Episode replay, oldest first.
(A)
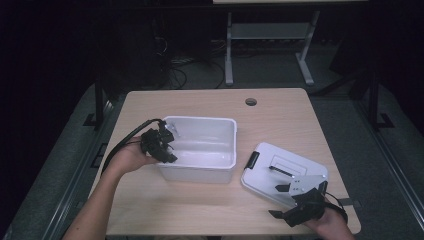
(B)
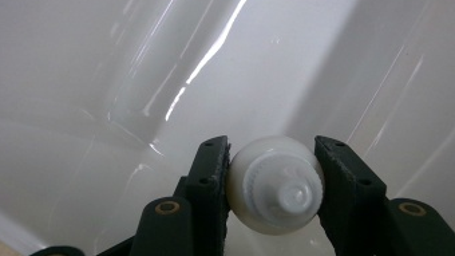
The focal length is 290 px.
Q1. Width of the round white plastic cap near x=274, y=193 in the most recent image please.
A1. 1 inch

